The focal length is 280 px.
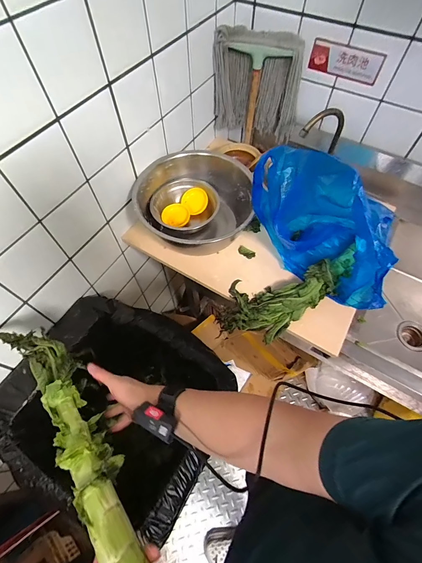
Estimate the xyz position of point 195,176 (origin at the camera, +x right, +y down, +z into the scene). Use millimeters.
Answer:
(-48, -320, 854)

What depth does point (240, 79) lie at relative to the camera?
90.0 cm

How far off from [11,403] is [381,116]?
51.37 inches

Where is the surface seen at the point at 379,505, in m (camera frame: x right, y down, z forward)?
(0.141, 0.188, 0.235)

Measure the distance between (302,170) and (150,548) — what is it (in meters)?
0.694

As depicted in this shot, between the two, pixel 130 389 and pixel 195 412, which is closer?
pixel 195 412

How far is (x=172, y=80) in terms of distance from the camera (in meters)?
0.778

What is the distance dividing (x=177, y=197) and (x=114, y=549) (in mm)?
830

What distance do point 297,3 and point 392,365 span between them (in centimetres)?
98.1

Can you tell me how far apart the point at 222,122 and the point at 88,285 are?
729mm

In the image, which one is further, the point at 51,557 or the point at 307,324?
the point at 51,557

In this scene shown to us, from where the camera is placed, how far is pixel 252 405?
1.349 ft

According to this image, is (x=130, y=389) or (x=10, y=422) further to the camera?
(x=10, y=422)

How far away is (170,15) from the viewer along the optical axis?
67.0 cm

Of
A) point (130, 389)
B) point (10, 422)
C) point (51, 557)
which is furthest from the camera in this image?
point (51, 557)

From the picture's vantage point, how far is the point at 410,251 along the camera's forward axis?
3.324 feet

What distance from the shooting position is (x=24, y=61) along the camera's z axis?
0.456 m

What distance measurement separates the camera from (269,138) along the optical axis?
101.5 centimetres

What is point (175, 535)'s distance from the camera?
1141 millimetres

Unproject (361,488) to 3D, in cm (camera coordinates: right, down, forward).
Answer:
(13.4, 18.4, 25.0)

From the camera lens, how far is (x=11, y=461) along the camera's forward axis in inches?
28.28

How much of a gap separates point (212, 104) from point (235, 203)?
357mm

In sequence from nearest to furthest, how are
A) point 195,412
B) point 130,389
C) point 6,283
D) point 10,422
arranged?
point 195,412 → point 130,389 → point 6,283 → point 10,422
